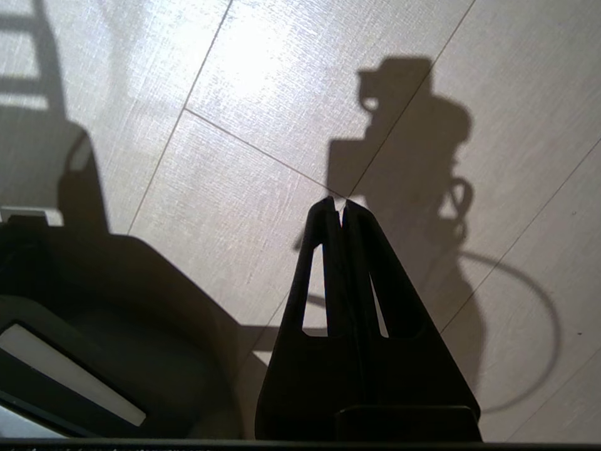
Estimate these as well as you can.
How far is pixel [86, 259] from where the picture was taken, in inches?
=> About 19.1 in from the camera.
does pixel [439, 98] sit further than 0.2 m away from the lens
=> yes
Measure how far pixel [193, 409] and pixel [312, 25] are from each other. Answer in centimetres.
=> About 37.3 cm.
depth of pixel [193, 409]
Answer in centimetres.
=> Roughly 36.6 cm.
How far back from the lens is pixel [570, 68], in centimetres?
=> Its depth is about 39.3 cm.
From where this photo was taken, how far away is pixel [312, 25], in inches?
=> Around 15.1 in.
